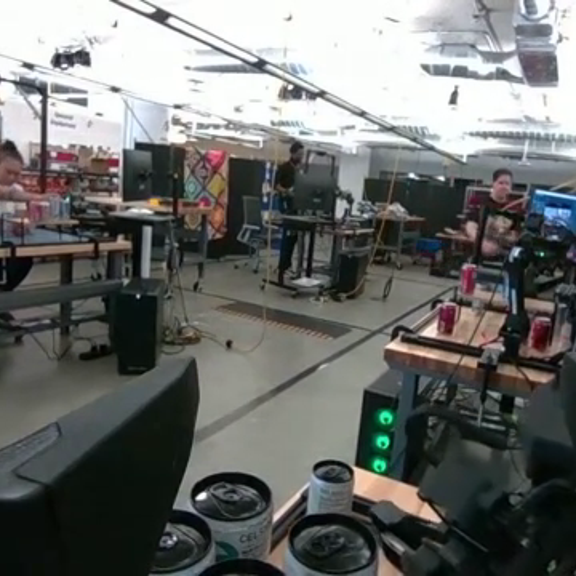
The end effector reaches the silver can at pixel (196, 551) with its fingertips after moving 8.6 centimeters left, 18.0 centimeters down and 12.6 centimeters forward.
